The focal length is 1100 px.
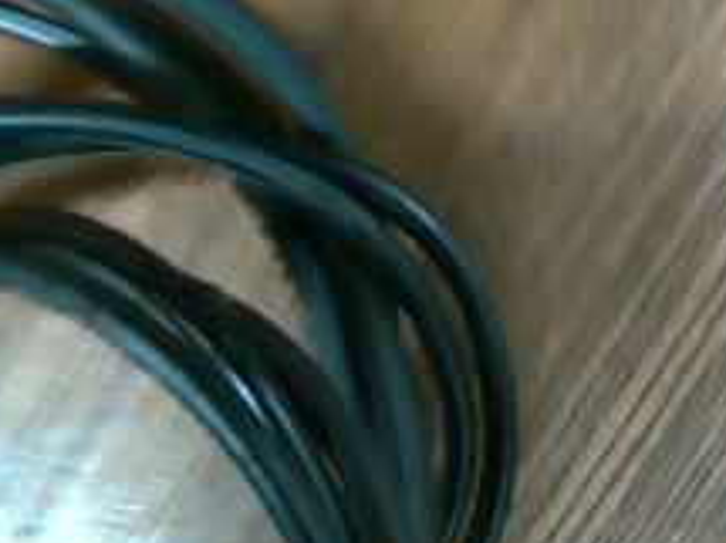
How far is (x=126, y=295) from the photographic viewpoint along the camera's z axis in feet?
0.352

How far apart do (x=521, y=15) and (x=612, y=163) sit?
0.018 metres

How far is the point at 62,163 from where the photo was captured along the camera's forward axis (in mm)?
115

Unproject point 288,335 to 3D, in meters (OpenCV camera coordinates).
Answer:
(-0.007, 0.006, 0.108)

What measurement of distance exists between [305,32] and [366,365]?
3.5 cm

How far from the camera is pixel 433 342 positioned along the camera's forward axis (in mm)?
110

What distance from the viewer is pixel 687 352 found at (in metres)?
0.113

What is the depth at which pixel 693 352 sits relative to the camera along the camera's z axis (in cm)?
11.3

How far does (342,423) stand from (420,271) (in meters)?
0.017

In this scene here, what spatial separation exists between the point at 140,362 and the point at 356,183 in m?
0.027

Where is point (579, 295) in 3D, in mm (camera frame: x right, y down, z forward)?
(23, 2, 113)

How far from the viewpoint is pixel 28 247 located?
11.1 centimetres

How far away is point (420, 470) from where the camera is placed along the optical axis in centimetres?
10.7

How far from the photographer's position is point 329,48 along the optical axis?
0.375 ft

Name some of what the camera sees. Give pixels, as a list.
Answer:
- coiled cables (393,399)
